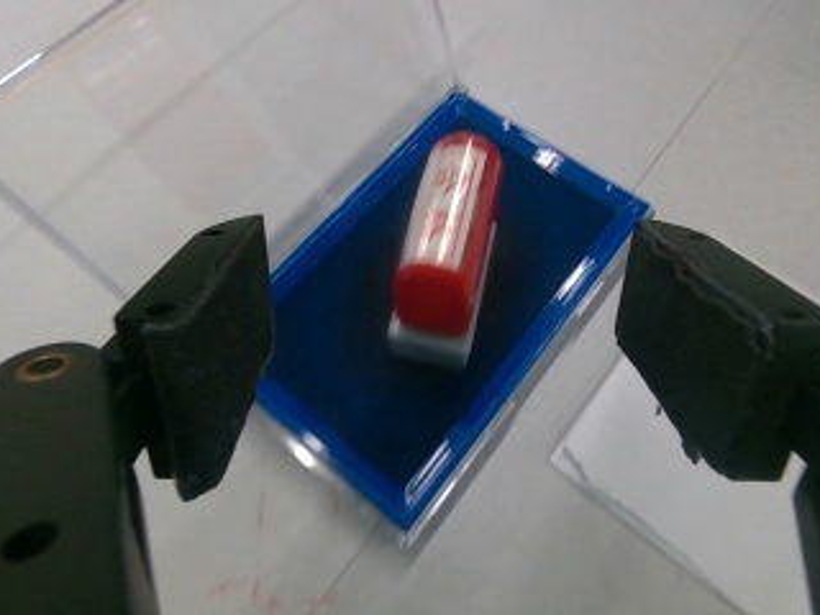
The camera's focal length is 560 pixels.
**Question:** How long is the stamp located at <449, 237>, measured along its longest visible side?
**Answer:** roughly 6.5 cm

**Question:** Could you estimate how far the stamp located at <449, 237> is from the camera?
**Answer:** roughly 13.2 cm

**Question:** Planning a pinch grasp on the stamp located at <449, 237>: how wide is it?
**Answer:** roughly 2.2 cm

